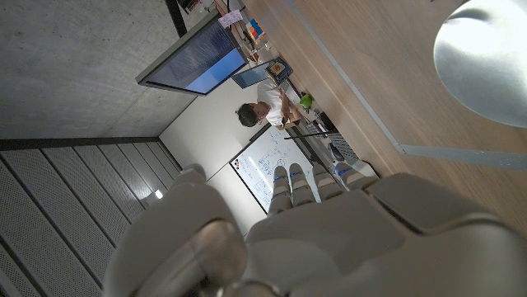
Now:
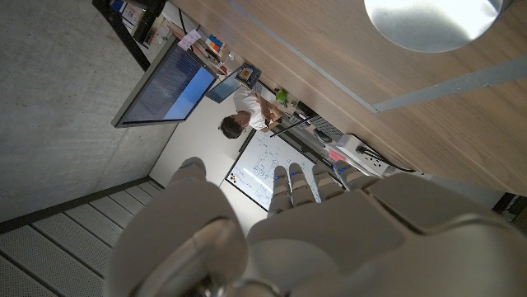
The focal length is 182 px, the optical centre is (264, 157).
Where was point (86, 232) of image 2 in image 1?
[88, 172]
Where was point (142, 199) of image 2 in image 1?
[148, 158]
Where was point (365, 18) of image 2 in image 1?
[427, 59]
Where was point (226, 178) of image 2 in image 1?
[230, 162]
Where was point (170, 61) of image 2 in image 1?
[206, 34]
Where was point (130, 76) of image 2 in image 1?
[164, 36]
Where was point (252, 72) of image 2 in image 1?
[284, 68]
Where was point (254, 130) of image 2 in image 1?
[269, 124]
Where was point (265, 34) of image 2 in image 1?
[310, 37]
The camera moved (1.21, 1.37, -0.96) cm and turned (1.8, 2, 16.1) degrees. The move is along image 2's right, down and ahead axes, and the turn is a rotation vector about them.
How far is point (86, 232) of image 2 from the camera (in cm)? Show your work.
In image 1: (88, 172)
Lens distortion: small, but non-square pixels can throw off triangulation
Depth ≈ 143.7 cm
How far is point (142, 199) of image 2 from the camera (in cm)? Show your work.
In image 1: (148, 158)
Lens distortion: small
Without the rotation = (148, 158) rotated by (-1.8, -2, -16.1) degrees = (144, 198)
Shift in x = 144 − 142 = 2 px, too small to triangulate
Depth ≈ 209.5 cm
